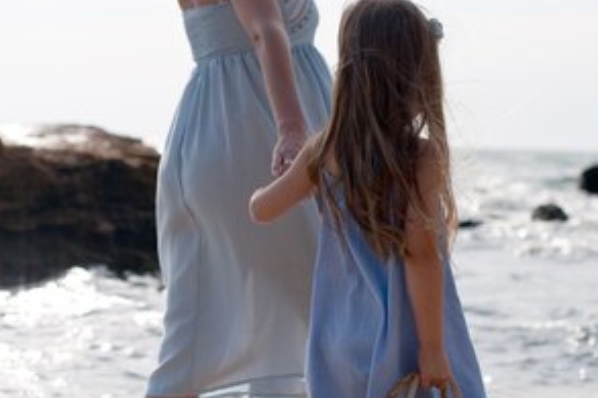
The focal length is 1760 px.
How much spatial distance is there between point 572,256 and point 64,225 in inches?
294

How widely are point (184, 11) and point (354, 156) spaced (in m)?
1.38

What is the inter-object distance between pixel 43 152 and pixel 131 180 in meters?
0.81

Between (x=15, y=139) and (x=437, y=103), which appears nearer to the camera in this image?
(x=437, y=103)

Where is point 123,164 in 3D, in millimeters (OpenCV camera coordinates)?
(-1526, -302, 15288)

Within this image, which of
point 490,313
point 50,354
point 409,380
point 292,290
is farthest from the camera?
point 490,313

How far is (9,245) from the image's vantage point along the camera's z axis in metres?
14.5

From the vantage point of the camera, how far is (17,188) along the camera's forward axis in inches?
583

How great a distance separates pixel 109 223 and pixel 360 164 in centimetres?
1139

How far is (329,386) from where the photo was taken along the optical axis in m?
3.99

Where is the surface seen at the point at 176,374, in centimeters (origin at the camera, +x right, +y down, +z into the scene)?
(-34, 49, 494)

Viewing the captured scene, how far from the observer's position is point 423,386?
382 cm

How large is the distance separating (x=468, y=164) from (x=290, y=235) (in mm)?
940

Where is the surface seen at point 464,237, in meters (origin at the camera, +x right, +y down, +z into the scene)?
(2.19, 0.52, 23.59)

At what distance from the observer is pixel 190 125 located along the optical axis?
16.3 feet

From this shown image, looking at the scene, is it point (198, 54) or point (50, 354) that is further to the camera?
point (50, 354)

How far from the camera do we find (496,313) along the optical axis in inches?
512

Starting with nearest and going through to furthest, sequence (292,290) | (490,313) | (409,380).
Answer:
(409,380) → (292,290) → (490,313)

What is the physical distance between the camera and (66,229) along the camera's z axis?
1495cm

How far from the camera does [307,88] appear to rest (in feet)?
16.0

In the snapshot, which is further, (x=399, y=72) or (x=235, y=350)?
(x=235, y=350)

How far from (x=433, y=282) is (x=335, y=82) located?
50 cm

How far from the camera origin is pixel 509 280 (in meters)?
16.3
